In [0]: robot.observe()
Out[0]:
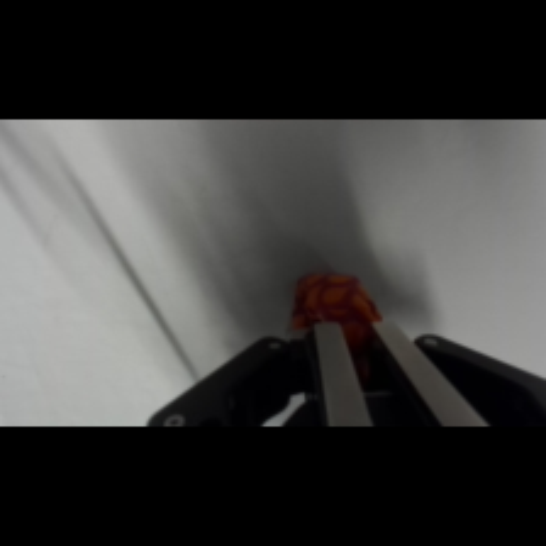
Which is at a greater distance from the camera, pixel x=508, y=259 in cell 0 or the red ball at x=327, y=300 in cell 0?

pixel x=508, y=259 in cell 0

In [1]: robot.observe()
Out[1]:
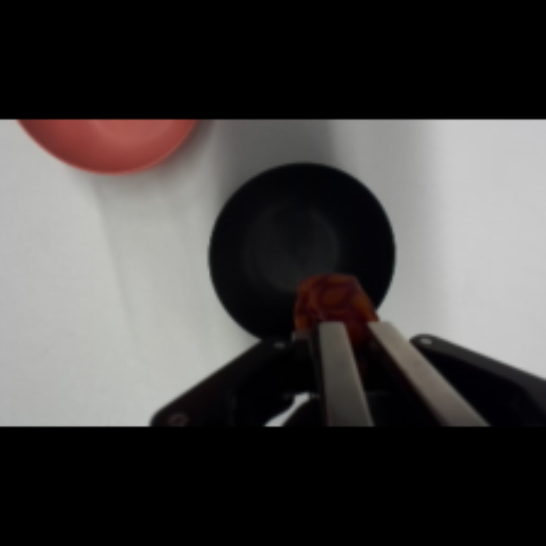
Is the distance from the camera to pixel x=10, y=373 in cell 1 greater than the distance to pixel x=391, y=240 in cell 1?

Yep.

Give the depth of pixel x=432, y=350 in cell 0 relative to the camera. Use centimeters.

10.2

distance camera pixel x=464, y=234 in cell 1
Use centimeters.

34.2

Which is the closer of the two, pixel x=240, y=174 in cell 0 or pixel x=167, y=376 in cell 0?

pixel x=240, y=174 in cell 0

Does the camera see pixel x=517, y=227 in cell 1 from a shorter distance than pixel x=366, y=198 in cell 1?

Nope.

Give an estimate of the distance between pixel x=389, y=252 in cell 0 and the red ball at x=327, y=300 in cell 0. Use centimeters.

5.5

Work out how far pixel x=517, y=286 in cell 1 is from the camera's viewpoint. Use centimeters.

35.5

